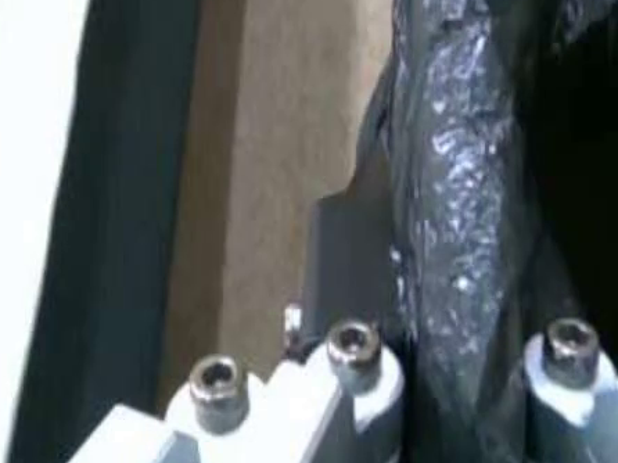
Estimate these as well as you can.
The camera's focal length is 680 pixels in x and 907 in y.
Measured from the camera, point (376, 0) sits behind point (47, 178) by 390 mm.
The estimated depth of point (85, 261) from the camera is 341 mm.
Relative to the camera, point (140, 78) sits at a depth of 410 mm.
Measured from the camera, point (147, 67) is 418 mm away.
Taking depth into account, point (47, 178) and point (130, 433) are 234 mm apart.
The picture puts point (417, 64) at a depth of 111 mm.
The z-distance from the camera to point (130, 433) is 85 mm.
